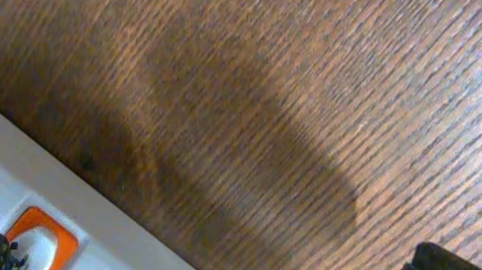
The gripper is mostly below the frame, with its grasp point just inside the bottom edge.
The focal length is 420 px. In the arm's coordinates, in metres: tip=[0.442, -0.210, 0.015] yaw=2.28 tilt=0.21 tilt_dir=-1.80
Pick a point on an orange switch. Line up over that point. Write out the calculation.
Orange switch: pixel (36, 224)
Where the gripper would land: (224, 210)
Gap right in the picture ≈ -0.043 m
Gap up in the picture ≈ 0.004 m
Picture right, in the arm's axes = (cos(yaw), sin(yaw)) = (cos(2.28), sin(2.28)) = (-0.651, 0.759)
Picture up, in the arm's axes = (-sin(yaw), cos(yaw)) = (-0.759, -0.651)
Move = gap right · picture right + gap up · picture up = -0.043 · (-0.651, 0.759) + 0.004 · (-0.759, -0.651) = (0.025, -0.035) m
New position = tip + move = (0.442, -0.210) + (0.025, -0.035) = (0.467, -0.245) m
Length of the move = √(0.025² + (-0.035)²) = 0.043 m
Lined up before the move (within 0.02 m)? 0.043 ≥ 0.02, so no
